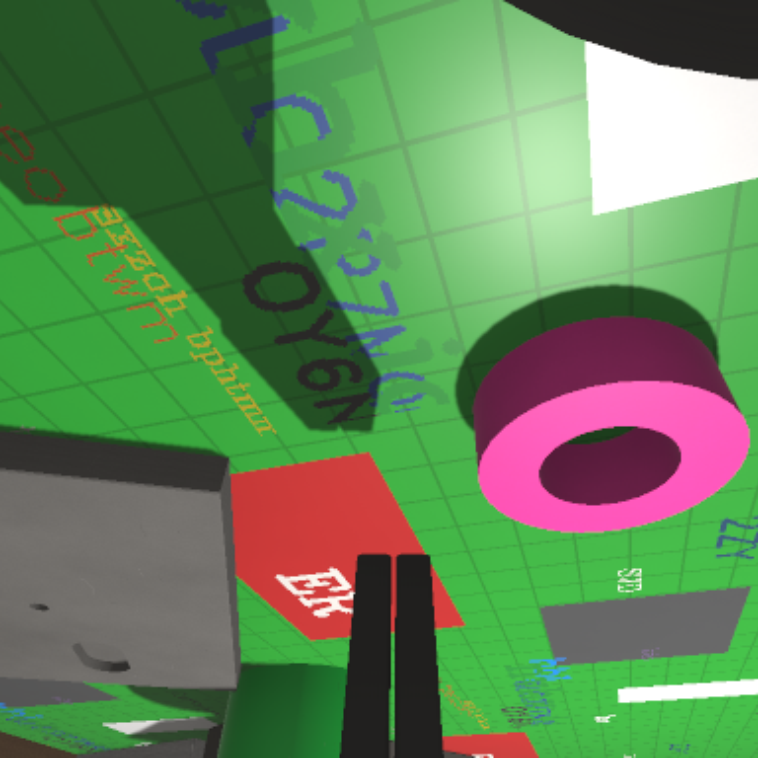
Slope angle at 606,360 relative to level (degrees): 90
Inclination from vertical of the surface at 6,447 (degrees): 0
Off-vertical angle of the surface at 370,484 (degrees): 90
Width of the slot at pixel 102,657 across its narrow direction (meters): 0.02
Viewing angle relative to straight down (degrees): 47
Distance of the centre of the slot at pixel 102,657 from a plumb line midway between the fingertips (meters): 0.20
